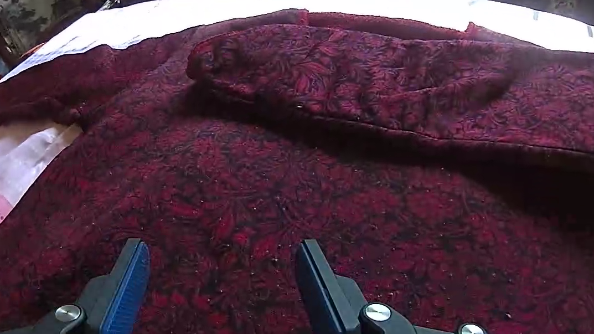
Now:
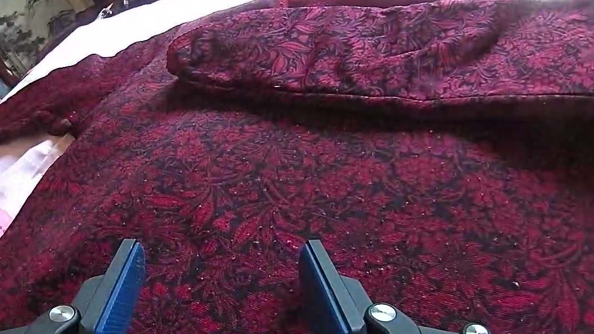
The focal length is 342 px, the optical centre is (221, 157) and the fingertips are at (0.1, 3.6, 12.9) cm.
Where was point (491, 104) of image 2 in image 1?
[499, 150]
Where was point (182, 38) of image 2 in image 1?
[206, 44]
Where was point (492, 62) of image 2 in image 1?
[502, 108]
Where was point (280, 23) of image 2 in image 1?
[302, 41]
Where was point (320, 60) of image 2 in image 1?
[341, 85]
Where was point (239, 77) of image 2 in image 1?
[262, 92]
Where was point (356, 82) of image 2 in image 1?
[376, 113]
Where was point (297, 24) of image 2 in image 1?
[319, 44]
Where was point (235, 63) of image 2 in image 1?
[257, 77]
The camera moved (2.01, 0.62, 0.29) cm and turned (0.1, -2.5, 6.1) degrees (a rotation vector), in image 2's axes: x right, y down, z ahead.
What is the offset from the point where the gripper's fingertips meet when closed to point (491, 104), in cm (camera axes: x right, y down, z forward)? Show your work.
Same point in image 1: (499, 150)
Lens distortion: too large to triangulate
Depth ≈ 12.8 cm
Right of the camera ≈ 13.4 cm
Down from the camera ≈ -2.6 cm
Offset = (right, down, depth) - fingertips = (13.4, -2.6, 12.8) - (0.1, 3.6, 12.9) = (13.3, -6.2, -0.1) cm
Between the fingers? no
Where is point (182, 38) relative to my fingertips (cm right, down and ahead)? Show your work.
Same point in image 1: (206, 44)
Lens distortion: small
Corrected for the turn = (206, 44) rotated by (-0.1, 2.5, -6.1) degrees = (209, 46)
Shift in x = 209 - 182 = 27 px
Pixels from centre = 209 - 221 = -12 px
Depth = (focal length × move right - pixels from centre × move ahead) / shift = (342 × 2.01 - (-12) × 0.29) / 27 = (687.42 - (-3.48)) / 27 = 690.9 / 27 = 25.6 cm
Right of the camera ≈ -3.0 cm
Down from the camera ≈ -9.3 cm
Offset = (right, down, depth) - fingertips = (-3.0, -9.3, 25.6) - (0.1, 3.6, 12.9) = (-3.1, -12.9, 12.7) cm
Between the fingers? no
